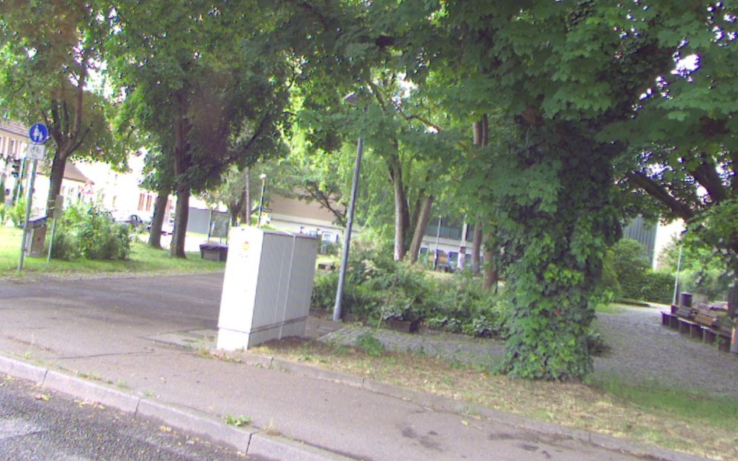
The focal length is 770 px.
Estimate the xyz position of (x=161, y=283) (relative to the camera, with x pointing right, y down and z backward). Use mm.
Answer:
(-4726, 1158, -17076)

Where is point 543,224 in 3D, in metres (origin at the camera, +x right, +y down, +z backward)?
(1.91, -0.07, -8.73)

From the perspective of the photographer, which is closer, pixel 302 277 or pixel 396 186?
pixel 302 277

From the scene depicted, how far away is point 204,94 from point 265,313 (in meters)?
16.7

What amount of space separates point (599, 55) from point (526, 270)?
295 cm

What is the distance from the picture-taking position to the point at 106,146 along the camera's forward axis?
30500 mm

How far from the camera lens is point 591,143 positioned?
8720 mm

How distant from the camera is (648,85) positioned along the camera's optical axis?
27.4ft

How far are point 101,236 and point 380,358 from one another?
14.3 metres

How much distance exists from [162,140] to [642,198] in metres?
20.2

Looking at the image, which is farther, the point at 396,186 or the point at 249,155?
the point at 396,186

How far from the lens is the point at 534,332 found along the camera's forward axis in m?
8.71

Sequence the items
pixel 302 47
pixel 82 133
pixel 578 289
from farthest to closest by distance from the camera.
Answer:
1. pixel 82 133
2. pixel 302 47
3. pixel 578 289

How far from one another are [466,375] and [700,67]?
3919 mm

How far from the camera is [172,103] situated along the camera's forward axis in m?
22.4

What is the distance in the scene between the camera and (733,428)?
27.1ft

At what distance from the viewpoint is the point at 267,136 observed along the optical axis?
1102 inches

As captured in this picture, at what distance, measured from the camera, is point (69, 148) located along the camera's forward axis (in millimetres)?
29531

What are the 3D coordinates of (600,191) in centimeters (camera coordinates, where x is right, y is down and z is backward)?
(252, -41, -870)

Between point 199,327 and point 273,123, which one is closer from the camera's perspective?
point 199,327

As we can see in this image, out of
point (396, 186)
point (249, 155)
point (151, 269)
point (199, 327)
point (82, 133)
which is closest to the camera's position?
point (199, 327)

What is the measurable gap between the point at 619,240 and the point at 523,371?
1.83 metres

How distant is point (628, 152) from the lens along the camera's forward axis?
8.71 meters
